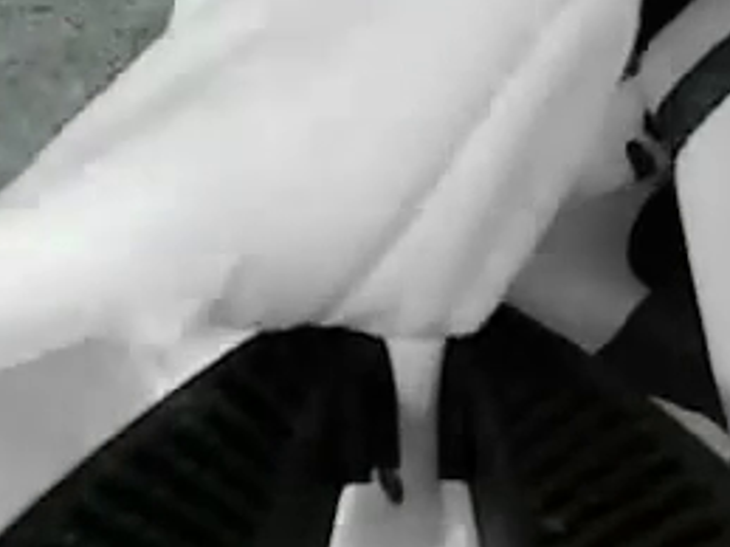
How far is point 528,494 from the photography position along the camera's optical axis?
0.333ft

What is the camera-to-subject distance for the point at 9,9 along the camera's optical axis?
0.508 ft

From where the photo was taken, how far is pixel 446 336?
12.6cm

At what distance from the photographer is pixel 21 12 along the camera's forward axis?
0.506 feet

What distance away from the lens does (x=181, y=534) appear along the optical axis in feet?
0.320

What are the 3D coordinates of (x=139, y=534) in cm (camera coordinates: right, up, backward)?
(-1.6, -1.8, -9.7)

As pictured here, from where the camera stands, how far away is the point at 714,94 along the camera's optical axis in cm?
12.1

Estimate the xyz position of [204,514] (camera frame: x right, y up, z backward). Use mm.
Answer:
(-12, -18, -100)

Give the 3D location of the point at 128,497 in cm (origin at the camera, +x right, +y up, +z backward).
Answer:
(-1.8, -1.6, -10.1)

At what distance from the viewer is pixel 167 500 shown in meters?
0.101

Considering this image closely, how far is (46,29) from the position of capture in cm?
15.3

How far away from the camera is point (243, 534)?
0.098 metres
